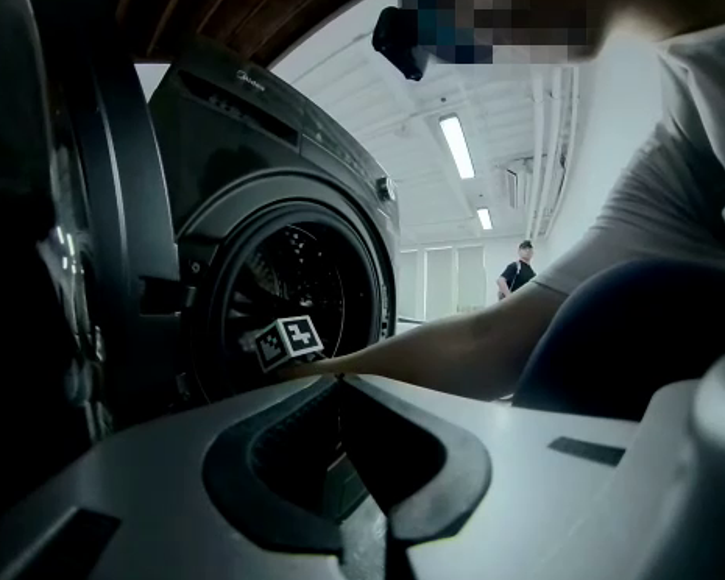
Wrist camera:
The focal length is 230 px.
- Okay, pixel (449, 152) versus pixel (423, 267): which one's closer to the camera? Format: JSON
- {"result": "pixel (449, 152)"}
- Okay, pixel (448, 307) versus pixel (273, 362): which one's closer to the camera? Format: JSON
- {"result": "pixel (273, 362)"}
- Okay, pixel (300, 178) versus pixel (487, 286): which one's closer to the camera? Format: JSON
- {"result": "pixel (300, 178)"}
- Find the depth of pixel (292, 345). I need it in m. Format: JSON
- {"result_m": 0.3}
